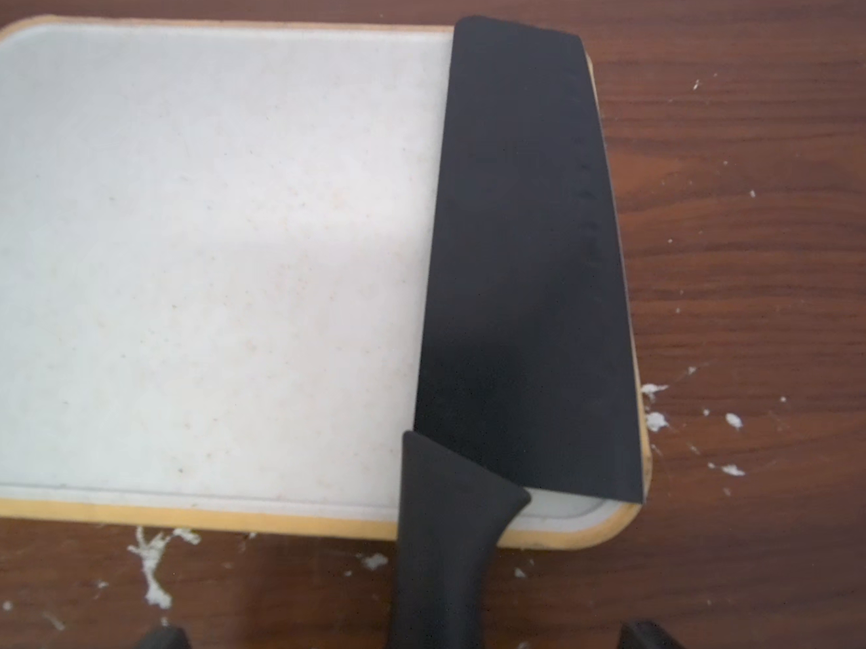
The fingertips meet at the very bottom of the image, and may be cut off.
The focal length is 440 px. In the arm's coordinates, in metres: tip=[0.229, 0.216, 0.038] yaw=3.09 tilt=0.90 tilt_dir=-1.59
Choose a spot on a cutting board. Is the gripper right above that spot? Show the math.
Cutting board: pixel (149, 262)
Spot straight below the gripper: (389, 629)
Offset right in the picture ≈ -0.087 m
Offset up in the picture ≈ 0.108 m
Picture right, in the arm's axes = (cos(yaw), sin(yaw)) = (cos(3.09), sin(3.09)) = (-0.999, 0.052)
Picture up, in the arm's axes = (-sin(yaw), cos(yaw)) = (-0.052, -0.999)
Move = offset right × picture right + offset up × picture up = -0.087 × (-0.999, 0.052) + 0.108 × (-0.052, -0.999) = (0.081, -0.112) m
Target = tip + move = (0.229, 0.216) + (0.081, -0.112) = (0.310, 0.104) m
Distance to move = √(0.081² + (-0.112)²) = 0.138 m
Lined up (within 0.02 m)? 0.138 ≥ 0.02, so no
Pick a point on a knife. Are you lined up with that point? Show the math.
Knife: pixel (524, 262)
Spot straight below the gripper: (389, 629)
Offset right in the picture ≈ 0.046 m
Offset up in the picture ≈ 0.107 m
Picture right, in the arm's axes = (cos(yaw), sin(yaw)) = (cos(3.09), sin(3.09)) = (-0.999, 0.052)
Picture up, in the arm's axes = (-sin(yaw), cos(yaw)) = (-0.052, -0.999)
Move = offset right × picture right + offset up × picture up = 0.046 × (-0.999, 0.052) + 0.107 × (-0.052, -0.999) = (-0.052, -0.105) m
Target = tip + move = (0.229, 0.216) + (-0.052, -0.105) = (0.177, 0.111) m
Distance to move = √((-0.052)² + (-0.105)²) = 0.117 m
Lined up (within 0.02 m)? 0.117 ≥ 0.02, so no
